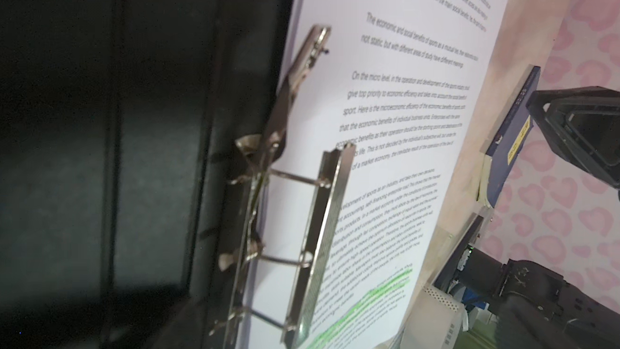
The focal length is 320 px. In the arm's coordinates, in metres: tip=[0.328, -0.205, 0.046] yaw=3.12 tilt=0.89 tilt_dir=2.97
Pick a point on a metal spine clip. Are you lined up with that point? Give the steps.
Metal spine clip: at (318, 241)
Going straight down, the gripper lands at: (266, 249)
Offset right in the image ≈ 0.019 m
Offset up in the image ≈ -0.010 m (as if seen from straight overhead; perspective puts the point's pixel above the landing spot)
Image right, in the arm's axes = (cos(yaw), sin(yaw)) = (cos(3.12), sin(3.12)) = (-1.000, 0.022)
Image up, in the arm's axes = (-sin(yaw), cos(yaw)) = (-0.022, -1.000)
Move = offset right × image right + offset up × image up = 0.019 × (-1.000, 0.022) + (-0.010) × (-0.022, -1.000) = (-0.019, 0.010) m
Goal = tip + move = (0.328, -0.205) + (-0.019, 0.010) = (0.309, -0.195) m
Distance to move = √((-0.019)² + 0.010²) = 0.021 m
Lined up (within 0.02 m)? 0.021 ≥ 0.02, so no
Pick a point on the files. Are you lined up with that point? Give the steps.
Files: at (396, 146)
Going straight down, the gripper lands at: (266, 249)
Offset right in the image ≈ 0.086 m
Offset up in the image ≈ -0.004 m
Image right, in the arm's axes = (cos(yaw), sin(yaw)) = (cos(3.12), sin(3.12)) = (-1.000, 0.022)
Image up, in the arm's axes = (-sin(yaw), cos(yaw)) = (-0.022, -1.000)
Move = offset right × image right + offset up × image up = 0.086 × (-1.000, 0.022) + (-0.004) × (-0.022, -1.000) = (-0.086, 0.006) m
Goal = tip + move = (0.328, -0.205) + (-0.086, 0.006) = (0.242, -0.199) m
Distance to move = √((-0.086)² + 0.006²) = 0.086 m
Lined up (within 0.02 m)? 0.086 ≥ 0.02, so no
